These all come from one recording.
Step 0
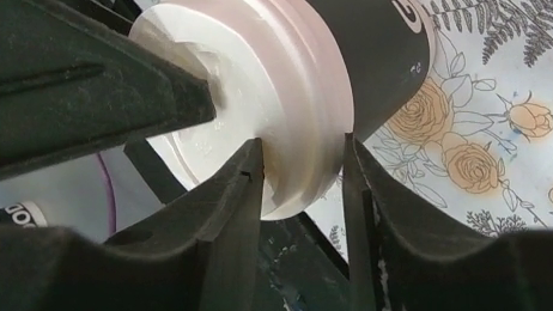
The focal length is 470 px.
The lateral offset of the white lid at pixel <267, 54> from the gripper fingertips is 0.4 in to the left.
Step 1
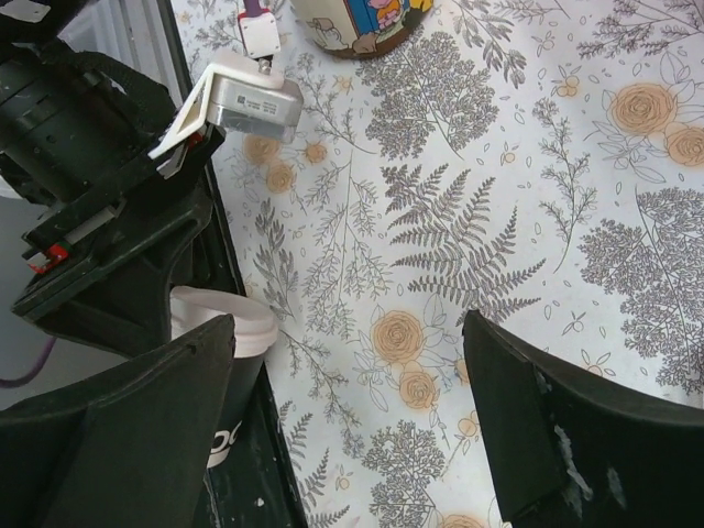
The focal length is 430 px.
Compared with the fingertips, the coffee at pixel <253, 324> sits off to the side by 2.8 in to the left.
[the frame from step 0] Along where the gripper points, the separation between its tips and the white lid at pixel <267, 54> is 0.6 in.
